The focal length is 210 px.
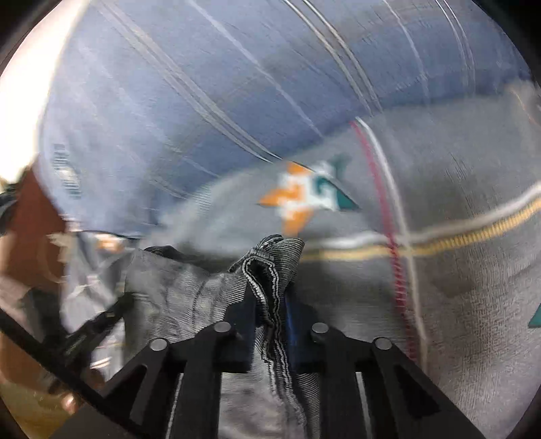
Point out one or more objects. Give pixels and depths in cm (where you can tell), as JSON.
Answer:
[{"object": "grey patterned bedspread", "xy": [456, 270]}, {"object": "grey denim pants", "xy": [189, 290], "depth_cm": 14.2}]

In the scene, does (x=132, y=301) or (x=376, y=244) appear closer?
(x=376, y=244)

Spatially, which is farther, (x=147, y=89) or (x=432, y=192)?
(x=147, y=89)

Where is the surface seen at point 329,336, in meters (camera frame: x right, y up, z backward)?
(0.024, -0.041, -0.072)

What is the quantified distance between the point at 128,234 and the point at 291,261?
50.4 centimetres

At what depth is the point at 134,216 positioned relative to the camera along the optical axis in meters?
0.385

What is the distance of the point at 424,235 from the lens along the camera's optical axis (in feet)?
0.358

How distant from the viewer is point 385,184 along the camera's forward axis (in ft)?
0.469

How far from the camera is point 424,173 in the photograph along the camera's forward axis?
12.4 centimetres

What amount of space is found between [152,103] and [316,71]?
202 mm

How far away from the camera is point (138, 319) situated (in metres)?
0.170

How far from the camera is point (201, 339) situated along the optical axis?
2.76 inches

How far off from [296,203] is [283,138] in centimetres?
10.2

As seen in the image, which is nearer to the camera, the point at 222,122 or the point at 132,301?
the point at 132,301

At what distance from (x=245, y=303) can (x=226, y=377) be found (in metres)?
0.059

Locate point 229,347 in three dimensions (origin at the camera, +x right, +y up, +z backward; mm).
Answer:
(-15, -46, -72)

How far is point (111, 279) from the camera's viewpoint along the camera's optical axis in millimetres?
407

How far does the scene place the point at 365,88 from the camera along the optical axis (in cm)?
16.6
